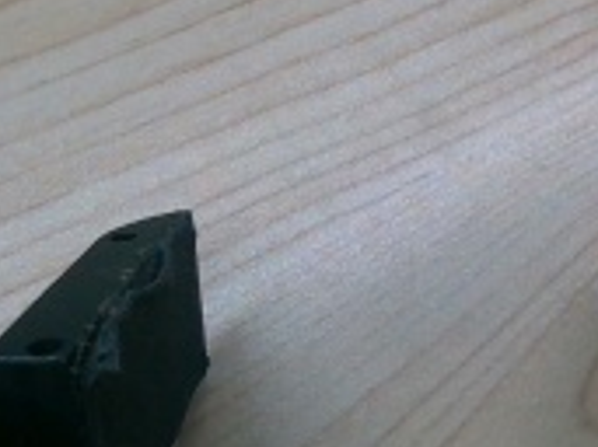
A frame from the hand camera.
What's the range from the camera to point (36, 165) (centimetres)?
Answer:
12.6 cm
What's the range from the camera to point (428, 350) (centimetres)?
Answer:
10.4 cm
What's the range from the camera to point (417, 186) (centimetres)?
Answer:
11.7 cm
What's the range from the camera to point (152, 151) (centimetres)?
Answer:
12.5 cm
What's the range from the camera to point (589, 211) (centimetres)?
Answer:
11.2 cm
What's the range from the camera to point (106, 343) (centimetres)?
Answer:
7.1 cm
